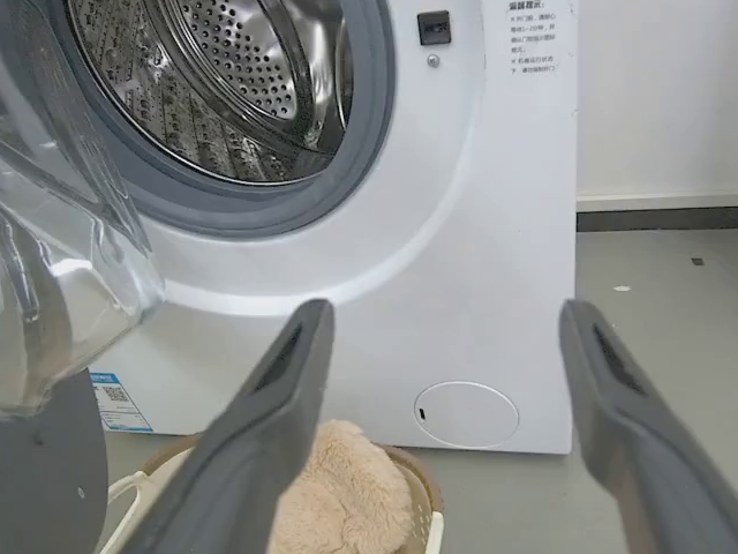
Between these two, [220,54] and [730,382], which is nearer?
[730,382]

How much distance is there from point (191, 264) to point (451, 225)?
27.7cm

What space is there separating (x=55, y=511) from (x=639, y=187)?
91.9 cm

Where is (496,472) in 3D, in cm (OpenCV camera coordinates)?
(14.8, 22.7, 64.3)

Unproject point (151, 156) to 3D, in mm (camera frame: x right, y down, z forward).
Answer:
(-214, -120, 593)

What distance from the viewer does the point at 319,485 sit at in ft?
1.623

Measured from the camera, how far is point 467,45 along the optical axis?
1.300 feet

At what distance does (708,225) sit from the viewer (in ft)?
3.014

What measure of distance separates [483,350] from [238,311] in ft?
0.827

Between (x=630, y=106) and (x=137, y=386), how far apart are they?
800 millimetres

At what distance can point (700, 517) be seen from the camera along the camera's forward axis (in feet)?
0.205

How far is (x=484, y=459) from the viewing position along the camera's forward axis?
659 millimetres

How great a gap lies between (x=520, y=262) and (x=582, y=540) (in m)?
0.309

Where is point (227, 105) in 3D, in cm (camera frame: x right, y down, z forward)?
(-20.6, -25.5, 87.0)

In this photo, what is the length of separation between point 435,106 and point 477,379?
276mm

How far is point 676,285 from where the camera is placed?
2.735 ft

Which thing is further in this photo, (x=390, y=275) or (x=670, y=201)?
(x=670, y=201)

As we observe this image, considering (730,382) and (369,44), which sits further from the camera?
(730,382)

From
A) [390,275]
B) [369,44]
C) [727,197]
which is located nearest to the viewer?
[369,44]

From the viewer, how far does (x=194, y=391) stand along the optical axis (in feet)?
2.275

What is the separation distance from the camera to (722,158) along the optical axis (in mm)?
849

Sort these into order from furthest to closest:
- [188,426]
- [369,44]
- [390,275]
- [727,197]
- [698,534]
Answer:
[727,197]
[188,426]
[390,275]
[369,44]
[698,534]

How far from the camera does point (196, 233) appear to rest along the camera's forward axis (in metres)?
0.575
